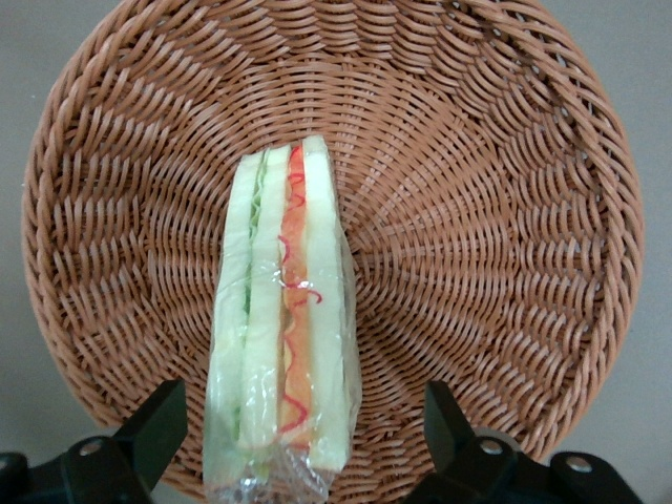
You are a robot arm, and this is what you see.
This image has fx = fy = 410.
Please report the distance between the lens and point (626, 46). Report lengths in inches. No need to be exact.

~8 inches

What depth does the camera see point (405, 481) at, in inches? No need to be exact.

~9 inches

Guess how far point (208, 38) is from the lens. Report lengths in inches. No need to be exact.

~8 inches

Find the real distance, not the image one, between point (626, 341) and point (208, 38). Report lengths in inches. No need to be exact.

~11 inches

Is point (515, 431) further away from the camera than point (626, 341)? Reply YES or NO.

NO

In this image, is point (651, 400) over 20 inches away from the camera? Reply YES or NO.

NO

Say whether point (107, 353) is located less than 6.9 inches from the camera that shot this. Reply YES or NO.

NO

How far apart, point to point, are point (626, 46) and point (107, 353), in inches? No need to be exact.

~13 inches

